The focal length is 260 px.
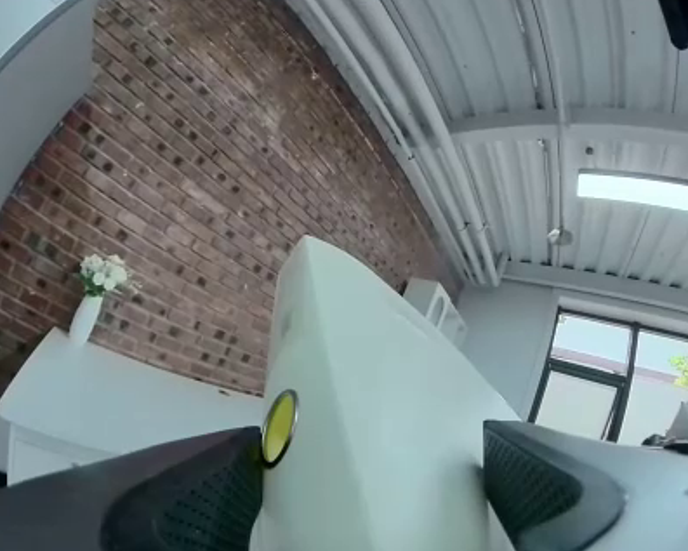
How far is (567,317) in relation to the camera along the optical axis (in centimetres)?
230.2

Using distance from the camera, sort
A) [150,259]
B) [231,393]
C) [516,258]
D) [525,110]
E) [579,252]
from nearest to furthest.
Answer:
[150,259], [231,393], [525,110], [579,252], [516,258]

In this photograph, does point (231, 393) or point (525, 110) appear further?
point (525, 110)

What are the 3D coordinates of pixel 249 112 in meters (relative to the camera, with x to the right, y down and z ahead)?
(-0.451, -0.760, 1.126)

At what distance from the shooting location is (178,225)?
100.0 cm

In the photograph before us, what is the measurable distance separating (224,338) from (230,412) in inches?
13.91

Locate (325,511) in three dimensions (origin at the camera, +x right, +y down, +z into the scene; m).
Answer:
(-0.007, 0.059, 0.051)

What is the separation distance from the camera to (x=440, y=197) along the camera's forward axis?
2033 millimetres

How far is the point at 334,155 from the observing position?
1494 millimetres

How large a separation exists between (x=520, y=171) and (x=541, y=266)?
133.3 cm

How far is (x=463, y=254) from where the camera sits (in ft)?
8.251

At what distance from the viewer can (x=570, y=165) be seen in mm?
1445

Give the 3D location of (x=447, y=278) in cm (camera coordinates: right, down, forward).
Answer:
(111.3, 2.5, 269.2)

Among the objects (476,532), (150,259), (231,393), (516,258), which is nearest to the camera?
(476,532)

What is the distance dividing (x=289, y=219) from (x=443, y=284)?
6.251 feet

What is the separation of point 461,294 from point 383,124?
2.160 meters

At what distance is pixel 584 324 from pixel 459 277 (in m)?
1.570

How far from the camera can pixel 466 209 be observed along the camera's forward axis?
1.920 metres

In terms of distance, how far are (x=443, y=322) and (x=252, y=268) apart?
1.547 meters

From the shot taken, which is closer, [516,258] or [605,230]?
[605,230]

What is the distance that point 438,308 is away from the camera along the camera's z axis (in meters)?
1.924

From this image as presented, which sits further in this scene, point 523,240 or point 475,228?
point 523,240

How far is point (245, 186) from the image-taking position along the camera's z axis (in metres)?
1.176
